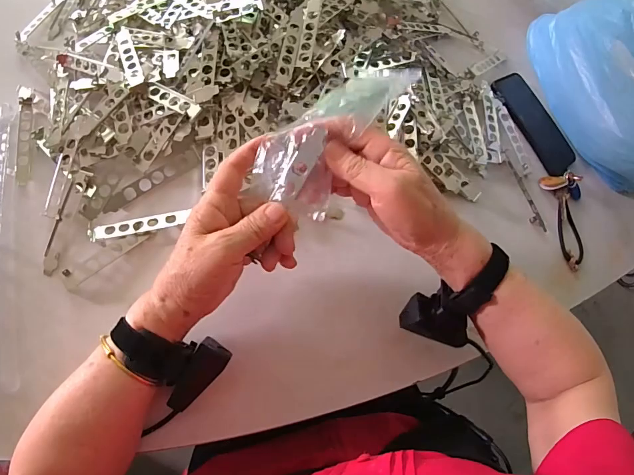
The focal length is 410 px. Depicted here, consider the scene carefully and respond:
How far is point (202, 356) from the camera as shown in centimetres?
33.1

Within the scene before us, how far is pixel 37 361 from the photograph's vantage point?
0.325 metres

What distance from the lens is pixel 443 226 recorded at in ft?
1.047

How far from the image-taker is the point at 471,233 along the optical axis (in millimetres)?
324

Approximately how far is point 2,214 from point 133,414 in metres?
0.272

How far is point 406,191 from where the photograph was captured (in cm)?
30.6

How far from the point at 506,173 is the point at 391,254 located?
0.676 ft

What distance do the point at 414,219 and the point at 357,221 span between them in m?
0.129

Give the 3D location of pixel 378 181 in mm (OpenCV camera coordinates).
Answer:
(48, -43, 310)

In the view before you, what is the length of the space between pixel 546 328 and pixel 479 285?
0.079 metres

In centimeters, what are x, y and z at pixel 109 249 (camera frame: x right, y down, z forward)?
(-20.8, 1.4, 37.4)

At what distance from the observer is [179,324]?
308mm

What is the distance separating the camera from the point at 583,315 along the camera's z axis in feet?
4.072

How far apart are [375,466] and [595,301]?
145.5 centimetres

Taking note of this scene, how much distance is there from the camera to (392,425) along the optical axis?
0.443 m

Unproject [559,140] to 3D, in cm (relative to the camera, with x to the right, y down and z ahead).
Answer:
(37.8, -13.8, 53.7)

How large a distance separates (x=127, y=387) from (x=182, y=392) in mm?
54

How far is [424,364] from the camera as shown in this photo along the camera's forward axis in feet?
1.374
